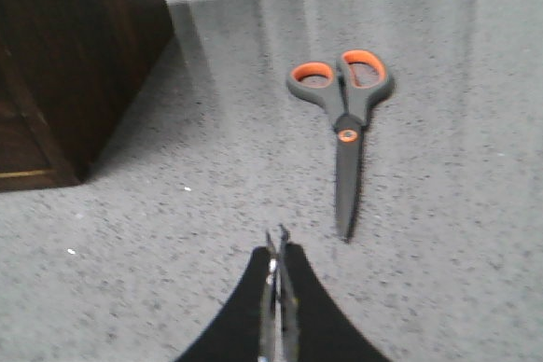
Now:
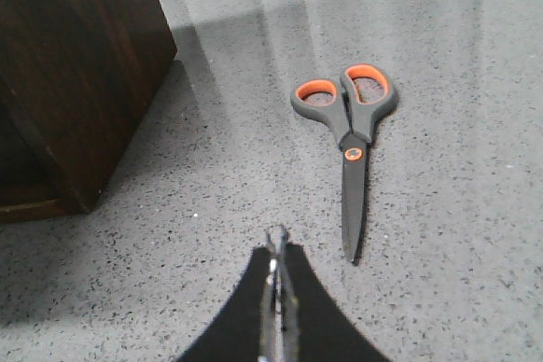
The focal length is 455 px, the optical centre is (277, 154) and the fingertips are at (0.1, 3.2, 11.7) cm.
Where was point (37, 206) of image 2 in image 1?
[26, 175]
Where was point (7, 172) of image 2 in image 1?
out of view
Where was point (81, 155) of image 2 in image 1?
[73, 123]
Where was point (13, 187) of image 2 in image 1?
[2, 153]
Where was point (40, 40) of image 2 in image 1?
[38, 2]
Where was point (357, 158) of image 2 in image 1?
[352, 140]
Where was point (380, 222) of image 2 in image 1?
[372, 203]
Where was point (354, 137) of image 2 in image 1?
[348, 120]
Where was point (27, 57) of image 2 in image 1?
[24, 18]
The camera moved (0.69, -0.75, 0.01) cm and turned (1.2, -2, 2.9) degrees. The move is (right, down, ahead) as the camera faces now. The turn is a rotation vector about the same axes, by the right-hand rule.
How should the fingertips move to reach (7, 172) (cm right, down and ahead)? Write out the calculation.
Same point in image 1: out of view, so can't triangulate
Depth ≈ 28.1 cm
Right of the camera ≈ -16.4 cm
Down from the camera ≈ 1.1 cm
Offset = (right, down, depth) - fingertips = (-16.4, 1.1, 28.1) - (0.1, 3.2, 11.7) = (-16.5, -2.1, 16.4) cm
Would closing now pinch that exact spot? no
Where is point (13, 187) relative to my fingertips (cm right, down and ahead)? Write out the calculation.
Same point in image 1: (2, 153)
Lens distortion: small
Corrected for the turn = (2, 153) rotated by (-1.2, 2, -2.9) degrees = (24, 176)
Parallax in x = 24 - 13 = 11 px
Pixels from centre = 24 - 277 = -253 px
Depth = (focal length · move right - pixels from centre · move ahead) / parallax = (455 · 0.69 - (-253) · 0.01) / 11 = (313.95 - (-2.53)) / 11 = 316.48 / 11 = 28.8 cm
Right of the camera ≈ -16.5 cm
Down from the camera ≈ 2.1 cm
Offset = (right, down, depth) - fingertips = (-16.5, 2.1, 28.8) - (0.1, 3.2, 11.7) = (-16.6, -1.1, 17.1) cm
Would closing now pinch that exact spot? no
